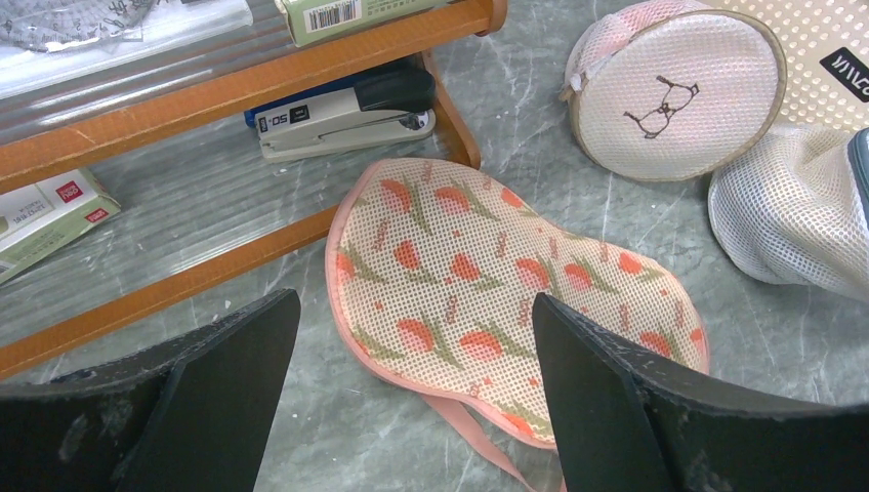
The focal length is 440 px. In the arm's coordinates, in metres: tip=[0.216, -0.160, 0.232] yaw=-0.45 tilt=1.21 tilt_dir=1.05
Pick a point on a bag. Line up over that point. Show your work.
Bag: pixel (492, 273)
Spot straight below the gripper: (377, 347)
Gap right in the picture ≈ 0.084 m
Gap up in the picture ≈ 0.057 m
Picture right, in the arm's axes = (cos(yaw), sin(yaw)) = (cos(-0.45), sin(-0.45)) = (0.900, -0.435)
Picture up, in the arm's axes = (-sin(yaw), cos(yaw)) = (0.435, 0.900)
Move = gap right × picture right + gap up × picture up = 0.084 × (0.900, -0.435) + 0.057 × (0.435, 0.900) = (0.100, 0.015) m
Target = tip + move = (0.216, -0.160) + (0.100, 0.015) = (0.316, -0.145) m
Length of the move = √(0.100² + 0.015²) = 0.101 m
Lined up to begin with (within 0.02 m)? 0.101 ≥ 0.02, so no
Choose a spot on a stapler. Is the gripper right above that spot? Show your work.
Stapler: pixel (347, 113)
Spot straight below the gripper: (377, 347)
Gap right in the picture ≈ -0.034 m
Gap up in the picture ≈ 0.177 m
Picture right, in the arm's axes = (cos(yaw), sin(yaw)) = (cos(-0.45), sin(-0.45)) = (0.900, -0.435)
Picture up, in the arm's axes = (-sin(yaw), cos(yaw)) = (0.435, 0.900)
Move = gap right × picture right + gap up × picture up = -0.034 × (0.900, -0.435) + 0.177 × (0.435, 0.900) = (0.046, 0.174) m
Target = tip + move = (0.216, -0.160) + (0.046, 0.174) = (0.262, 0.014) m
Length of the move = √(0.046² + 0.174²) = 0.180 m
Lined up (within 0.02 m)? 0.180 ≥ 0.02, so no
